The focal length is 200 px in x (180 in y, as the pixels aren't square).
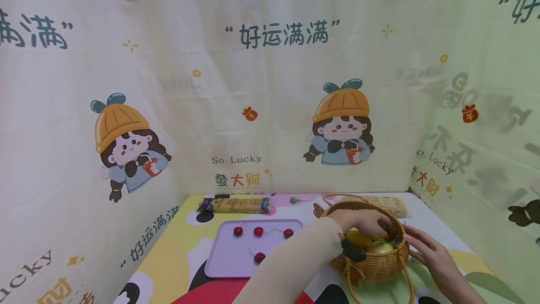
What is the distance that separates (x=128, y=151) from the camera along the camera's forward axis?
0.68 metres

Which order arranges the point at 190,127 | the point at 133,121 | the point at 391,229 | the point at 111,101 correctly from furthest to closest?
the point at 190,127, the point at 133,121, the point at 111,101, the point at 391,229

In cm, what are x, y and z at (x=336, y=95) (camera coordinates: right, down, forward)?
(23.3, -22.3, 69.6)

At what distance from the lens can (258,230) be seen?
66.8cm

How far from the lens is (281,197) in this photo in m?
0.85

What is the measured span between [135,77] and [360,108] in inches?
31.11

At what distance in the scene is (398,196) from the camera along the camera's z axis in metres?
0.77

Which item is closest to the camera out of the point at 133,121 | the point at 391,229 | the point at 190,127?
the point at 391,229

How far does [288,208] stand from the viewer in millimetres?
780

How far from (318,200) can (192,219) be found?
511mm

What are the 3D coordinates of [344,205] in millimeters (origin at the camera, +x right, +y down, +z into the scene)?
(223, 182, 593)

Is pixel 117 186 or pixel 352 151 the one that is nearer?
pixel 117 186

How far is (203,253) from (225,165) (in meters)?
0.37

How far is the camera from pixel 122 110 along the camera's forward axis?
0.64 metres

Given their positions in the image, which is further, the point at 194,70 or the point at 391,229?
the point at 194,70

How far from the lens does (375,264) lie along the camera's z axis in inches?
17.66

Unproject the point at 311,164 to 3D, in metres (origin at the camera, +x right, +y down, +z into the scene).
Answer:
(0.170, 0.062, 0.825)

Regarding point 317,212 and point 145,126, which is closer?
point 317,212

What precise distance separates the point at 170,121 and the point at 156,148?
0.14m

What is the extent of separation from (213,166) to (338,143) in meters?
0.54

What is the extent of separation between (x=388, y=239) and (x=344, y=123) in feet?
1.44

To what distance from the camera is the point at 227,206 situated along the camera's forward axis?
2.568ft

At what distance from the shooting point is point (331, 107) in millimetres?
720
